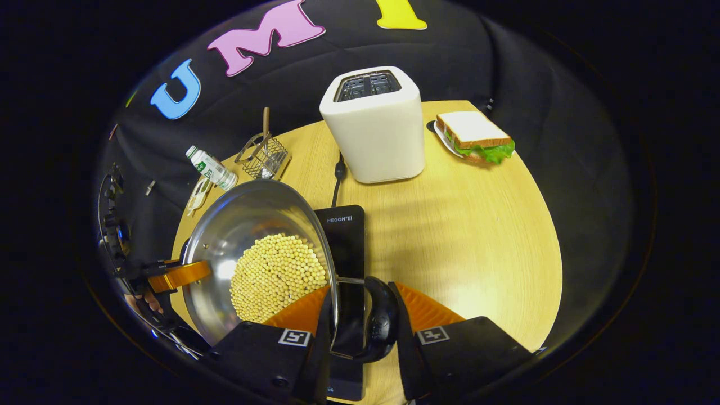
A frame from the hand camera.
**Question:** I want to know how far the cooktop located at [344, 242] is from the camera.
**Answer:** 0.206m

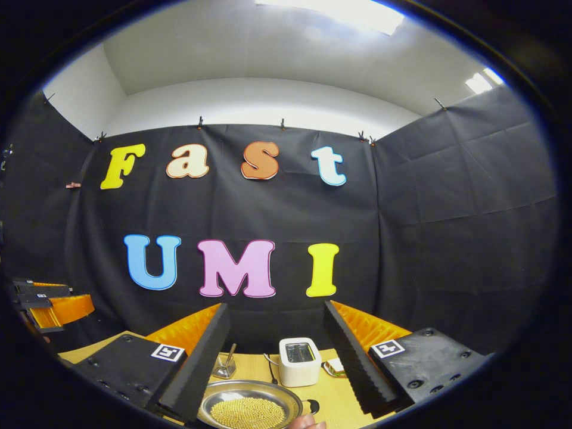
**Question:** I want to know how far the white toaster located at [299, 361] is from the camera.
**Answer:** 0.423m

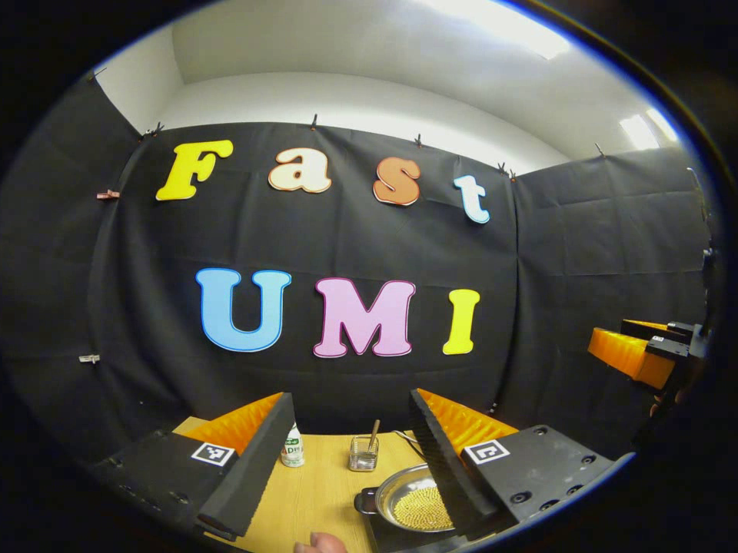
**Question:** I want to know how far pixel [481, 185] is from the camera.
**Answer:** 1.070m

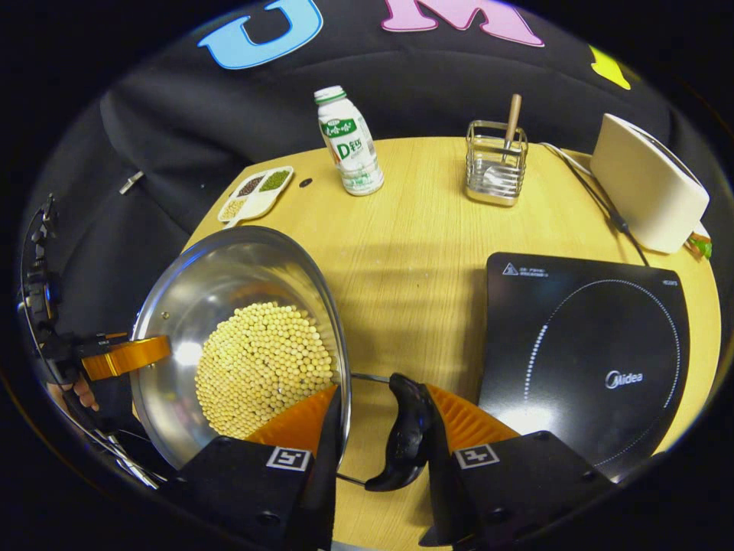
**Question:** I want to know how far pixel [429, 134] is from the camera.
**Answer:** 0.533m

